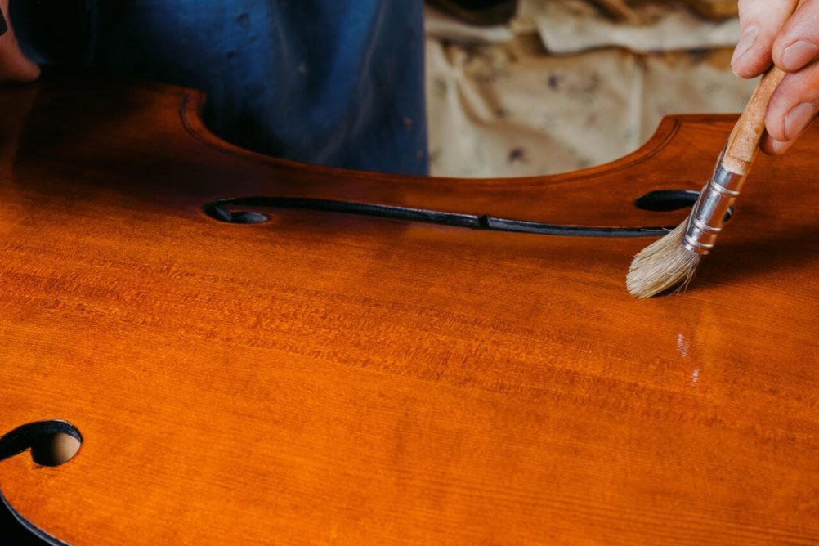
The vector from the metal ferrule on brush at (x=713, y=208) to the spot at (x=709, y=443) has a length of 4.2 in.
The vector from the spot at (x=113, y=256) to the spot at (x=610, y=429) has a length of 9.5 in.
From where the picture was taken, the metal ferrule on brush is about 27.6 in away.
